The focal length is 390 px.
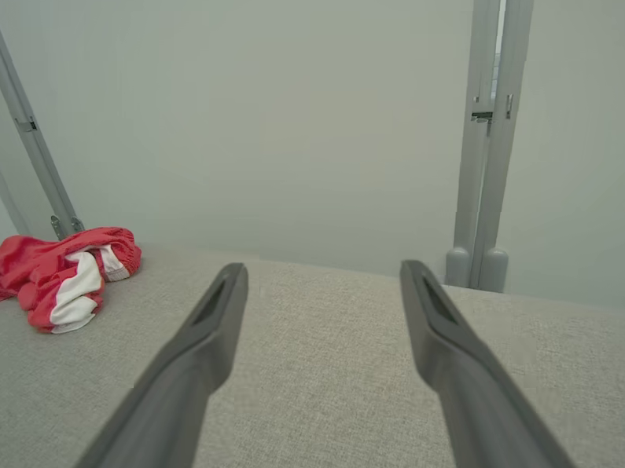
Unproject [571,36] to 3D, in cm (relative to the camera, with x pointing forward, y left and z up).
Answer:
(49.4, -33.3, 25.5)

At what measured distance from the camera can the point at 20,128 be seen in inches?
33.17

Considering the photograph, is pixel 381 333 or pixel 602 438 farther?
pixel 381 333

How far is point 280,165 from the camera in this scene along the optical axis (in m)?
0.70

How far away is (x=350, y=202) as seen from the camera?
0.69 meters

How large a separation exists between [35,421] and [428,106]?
59.0 cm

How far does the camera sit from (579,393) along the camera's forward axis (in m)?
0.26

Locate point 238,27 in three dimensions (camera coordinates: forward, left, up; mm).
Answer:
(625, 119, 334)

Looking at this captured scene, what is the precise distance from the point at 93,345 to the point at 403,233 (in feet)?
1.63

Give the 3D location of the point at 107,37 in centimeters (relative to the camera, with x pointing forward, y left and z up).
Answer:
(71.1, 38.1, 36.6)

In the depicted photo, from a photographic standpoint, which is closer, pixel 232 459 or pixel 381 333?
pixel 232 459

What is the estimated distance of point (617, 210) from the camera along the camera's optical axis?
1.786 feet

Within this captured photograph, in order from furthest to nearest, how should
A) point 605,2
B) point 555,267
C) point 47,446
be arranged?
point 555,267, point 605,2, point 47,446

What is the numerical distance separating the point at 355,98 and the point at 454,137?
0.535ft

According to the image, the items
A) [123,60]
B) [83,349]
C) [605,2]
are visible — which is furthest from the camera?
[123,60]

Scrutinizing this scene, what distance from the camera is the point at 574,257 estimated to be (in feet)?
1.94

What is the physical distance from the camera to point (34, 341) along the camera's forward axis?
0.36 meters

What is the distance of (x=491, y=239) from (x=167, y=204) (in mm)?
643

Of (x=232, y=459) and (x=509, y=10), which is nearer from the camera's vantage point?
(x=232, y=459)

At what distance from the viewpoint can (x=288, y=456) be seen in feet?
0.77

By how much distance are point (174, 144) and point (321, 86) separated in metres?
0.33

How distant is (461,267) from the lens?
2.158 ft

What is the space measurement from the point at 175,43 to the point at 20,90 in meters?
0.43
